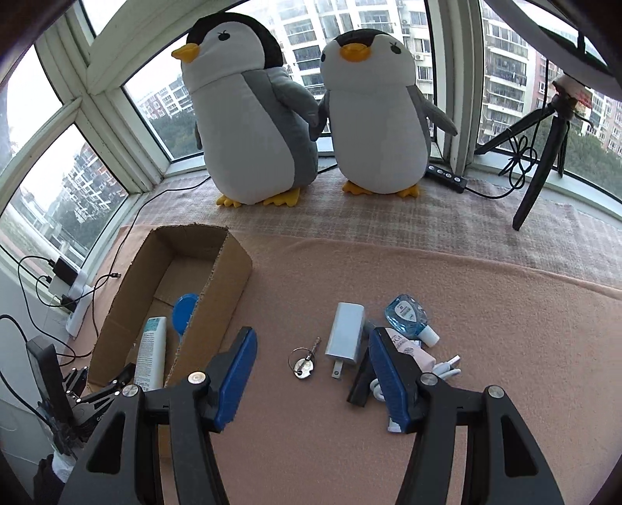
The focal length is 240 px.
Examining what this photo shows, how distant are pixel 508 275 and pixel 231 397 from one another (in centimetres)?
27.4

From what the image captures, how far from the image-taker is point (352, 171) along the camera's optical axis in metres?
0.28

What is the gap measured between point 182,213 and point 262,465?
43.4cm

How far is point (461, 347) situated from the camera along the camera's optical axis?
18.0 centimetres

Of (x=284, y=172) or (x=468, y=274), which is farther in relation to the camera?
(x=284, y=172)

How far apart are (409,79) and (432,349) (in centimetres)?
26.5

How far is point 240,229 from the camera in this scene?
0.33 meters

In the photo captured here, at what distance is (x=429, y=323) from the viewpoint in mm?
201

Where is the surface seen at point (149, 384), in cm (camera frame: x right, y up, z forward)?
(-17.8, -12.5, 19.7)

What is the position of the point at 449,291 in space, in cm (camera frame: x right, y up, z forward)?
(13.7, -2.1, 21.0)

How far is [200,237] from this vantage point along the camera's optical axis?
0.27 metres

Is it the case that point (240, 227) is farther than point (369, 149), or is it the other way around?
point (240, 227)

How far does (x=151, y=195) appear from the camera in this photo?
1.696 feet

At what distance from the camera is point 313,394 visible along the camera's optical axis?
19.5cm

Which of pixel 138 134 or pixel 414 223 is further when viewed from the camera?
pixel 138 134

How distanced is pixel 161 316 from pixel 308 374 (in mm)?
223

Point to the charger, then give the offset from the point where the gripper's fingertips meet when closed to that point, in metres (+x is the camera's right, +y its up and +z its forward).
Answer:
(344,334), offset (0.025, -0.015, 0.055)

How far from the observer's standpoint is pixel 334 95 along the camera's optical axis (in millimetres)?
211
